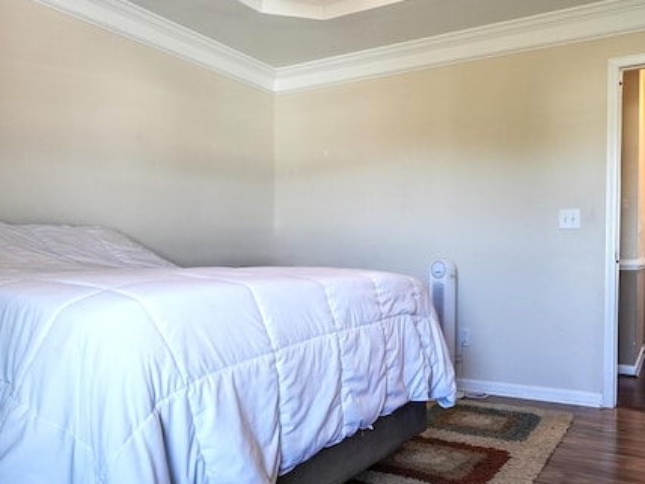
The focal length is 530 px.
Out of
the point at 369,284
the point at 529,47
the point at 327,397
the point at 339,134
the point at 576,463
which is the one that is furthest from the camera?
the point at 339,134

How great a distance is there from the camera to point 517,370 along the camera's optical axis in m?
3.24

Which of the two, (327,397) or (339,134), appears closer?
(327,397)

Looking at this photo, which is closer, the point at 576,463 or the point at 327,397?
the point at 327,397

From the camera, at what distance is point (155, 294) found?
1188 millimetres

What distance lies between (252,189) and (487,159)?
1746 millimetres

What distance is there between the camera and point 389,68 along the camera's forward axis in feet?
12.4

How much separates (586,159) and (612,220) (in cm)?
40

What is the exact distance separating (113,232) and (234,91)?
1562 millimetres

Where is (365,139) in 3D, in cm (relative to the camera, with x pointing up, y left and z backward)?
(74, -32, -388)

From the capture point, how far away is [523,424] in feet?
8.73

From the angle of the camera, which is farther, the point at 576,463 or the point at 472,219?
the point at 472,219

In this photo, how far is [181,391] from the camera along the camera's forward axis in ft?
3.62

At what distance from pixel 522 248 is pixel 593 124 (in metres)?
0.83

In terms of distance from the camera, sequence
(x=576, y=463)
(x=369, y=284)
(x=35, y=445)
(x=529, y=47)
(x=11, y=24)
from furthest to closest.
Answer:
1. (x=529, y=47)
2. (x=11, y=24)
3. (x=576, y=463)
4. (x=369, y=284)
5. (x=35, y=445)

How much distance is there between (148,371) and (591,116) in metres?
2.94

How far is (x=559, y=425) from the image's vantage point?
262 centimetres

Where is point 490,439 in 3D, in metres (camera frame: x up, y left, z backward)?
(-0.95, -0.81, -2.45)

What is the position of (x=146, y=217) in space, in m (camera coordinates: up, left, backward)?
(0.14, 1.06, -3.33)

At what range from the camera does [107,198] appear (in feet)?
10.2

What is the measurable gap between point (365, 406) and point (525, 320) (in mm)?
1956

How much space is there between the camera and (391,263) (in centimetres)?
374

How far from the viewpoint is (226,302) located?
1300mm
